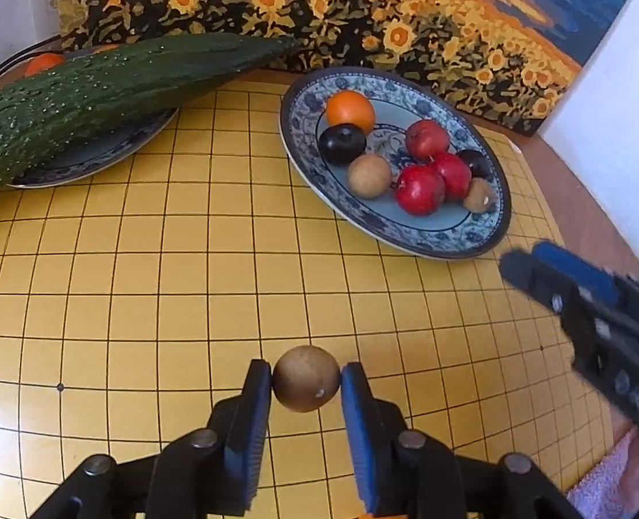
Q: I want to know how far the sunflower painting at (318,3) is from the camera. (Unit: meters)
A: 0.217 meters
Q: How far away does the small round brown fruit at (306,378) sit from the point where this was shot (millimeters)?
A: 110 millimeters
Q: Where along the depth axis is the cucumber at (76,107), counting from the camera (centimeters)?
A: 13.0 centimeters
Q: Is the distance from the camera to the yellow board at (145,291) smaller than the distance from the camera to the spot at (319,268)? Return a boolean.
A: true
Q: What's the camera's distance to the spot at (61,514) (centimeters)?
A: 4.2 centimeters
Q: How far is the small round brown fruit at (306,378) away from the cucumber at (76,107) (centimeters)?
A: 16.3 centimeters
